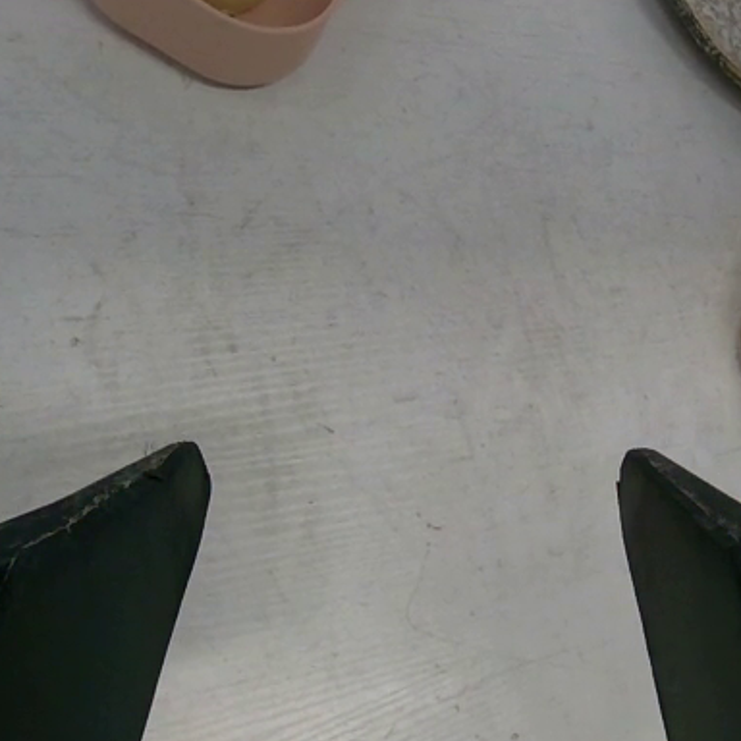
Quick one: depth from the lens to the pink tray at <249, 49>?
Measured from the camera, the pink tray at <249, 49> is 28.6cm away.
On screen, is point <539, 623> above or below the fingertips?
In the image, point <539, 623> is below the fingertips.
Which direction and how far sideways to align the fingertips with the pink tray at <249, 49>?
I need to move sideways to line up with the pink tray at <249, 49>, and the move is 6.6cm to the left.
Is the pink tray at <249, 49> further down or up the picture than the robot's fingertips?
In the picture, the pink tray at <249, 49> appears further up.
